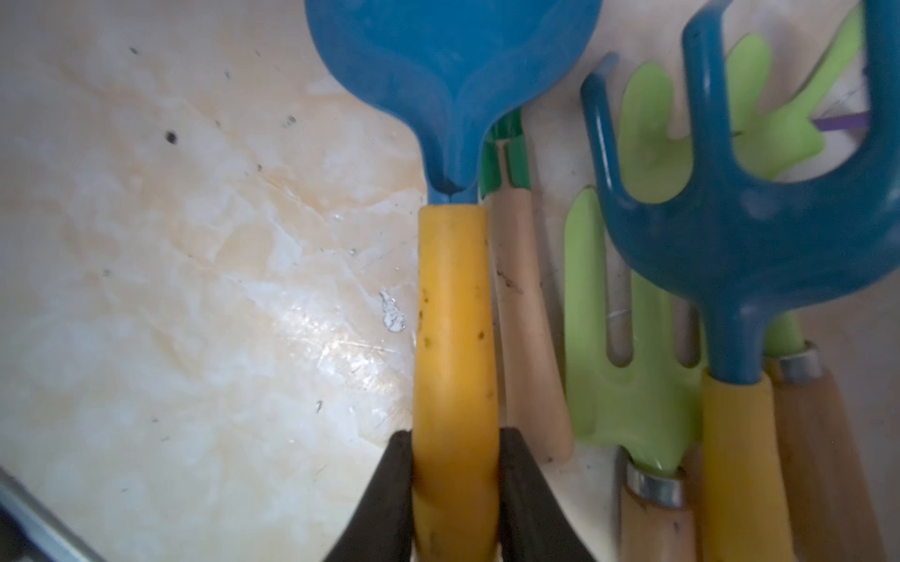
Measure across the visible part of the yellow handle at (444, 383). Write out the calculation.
Actual span ≈ 2.0 cm
Endpoints: (414, 383), (496, 383)
Span in pixels = 496 − 414 = 82 px
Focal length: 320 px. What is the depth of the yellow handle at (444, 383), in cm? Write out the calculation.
Depth = focal length × actual span ÷ span in pixels = 320 × 2.0 ÷ 82 = 7.8 cm
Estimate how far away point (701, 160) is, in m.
0.090
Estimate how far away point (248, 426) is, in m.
0.133
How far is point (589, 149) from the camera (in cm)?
12.6
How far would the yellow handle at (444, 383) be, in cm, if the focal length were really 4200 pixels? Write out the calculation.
Depth = focal length × actual span ÷ span in pixels = 4200 × 2.0 ÷ 82 = 102.4 cm
